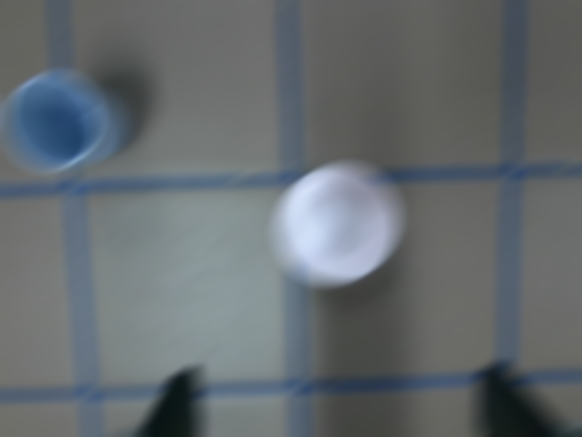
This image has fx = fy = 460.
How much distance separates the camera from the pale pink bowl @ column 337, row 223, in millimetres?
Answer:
504 millimetres
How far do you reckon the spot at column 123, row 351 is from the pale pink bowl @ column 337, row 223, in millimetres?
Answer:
285 millimetres
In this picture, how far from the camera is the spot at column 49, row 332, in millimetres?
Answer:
528 millimetres
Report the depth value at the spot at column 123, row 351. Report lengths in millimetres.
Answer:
530 millimetres
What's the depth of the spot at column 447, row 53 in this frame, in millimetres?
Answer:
480 millimetres
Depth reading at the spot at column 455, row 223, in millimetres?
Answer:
504 millimetres
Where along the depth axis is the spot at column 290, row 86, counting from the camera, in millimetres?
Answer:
489 millimetres
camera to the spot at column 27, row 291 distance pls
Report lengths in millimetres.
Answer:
522 millimetres
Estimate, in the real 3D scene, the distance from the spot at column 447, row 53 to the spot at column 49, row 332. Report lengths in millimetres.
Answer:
538 millimetres
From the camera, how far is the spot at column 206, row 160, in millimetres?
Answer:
501 millimetres
